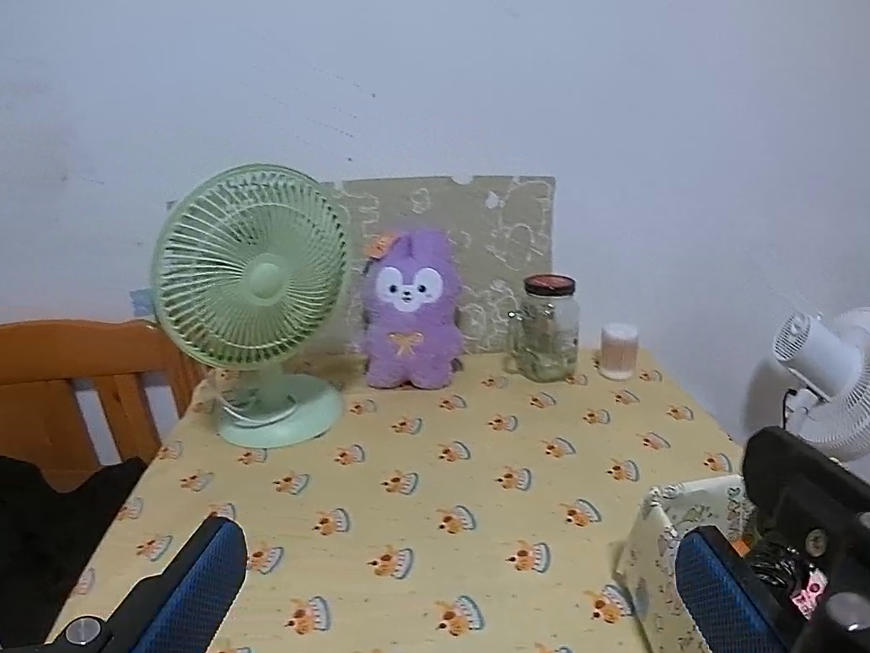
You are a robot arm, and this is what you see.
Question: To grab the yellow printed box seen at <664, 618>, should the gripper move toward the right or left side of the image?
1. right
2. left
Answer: 1.

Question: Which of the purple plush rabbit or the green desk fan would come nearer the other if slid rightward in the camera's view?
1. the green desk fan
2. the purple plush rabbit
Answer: 1.

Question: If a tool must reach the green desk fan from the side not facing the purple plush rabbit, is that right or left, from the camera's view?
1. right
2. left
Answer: 2.

